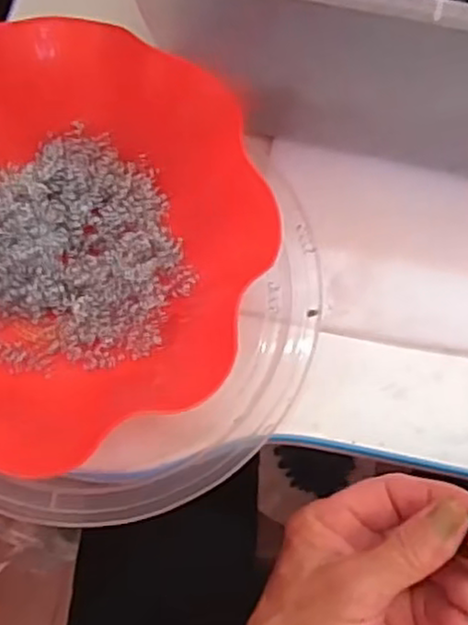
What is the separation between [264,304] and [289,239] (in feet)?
0.12

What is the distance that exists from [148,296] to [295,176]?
0.11 m

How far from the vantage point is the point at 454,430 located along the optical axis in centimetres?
38.0

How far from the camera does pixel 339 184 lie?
41.7 cm

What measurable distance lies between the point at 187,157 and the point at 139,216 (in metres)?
0.04

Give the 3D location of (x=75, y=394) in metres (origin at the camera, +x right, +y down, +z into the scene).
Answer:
(-0.078, 0.041, 0.349)

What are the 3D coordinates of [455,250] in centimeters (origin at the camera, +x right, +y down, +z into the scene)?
(12.3, -3.3, 40.5)

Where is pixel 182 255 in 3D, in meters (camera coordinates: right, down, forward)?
(-0.028, -0.029, 0.385)

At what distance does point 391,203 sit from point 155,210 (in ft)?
0.43

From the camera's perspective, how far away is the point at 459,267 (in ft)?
1.32

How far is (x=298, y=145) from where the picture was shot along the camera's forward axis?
0.43 metres

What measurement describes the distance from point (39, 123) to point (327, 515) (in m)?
0.26

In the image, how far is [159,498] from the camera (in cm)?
35.4

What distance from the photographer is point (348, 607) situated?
287 mm

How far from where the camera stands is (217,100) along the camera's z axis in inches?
13.84

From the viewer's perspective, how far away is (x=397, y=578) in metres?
0.30

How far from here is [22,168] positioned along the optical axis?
1.302 feet
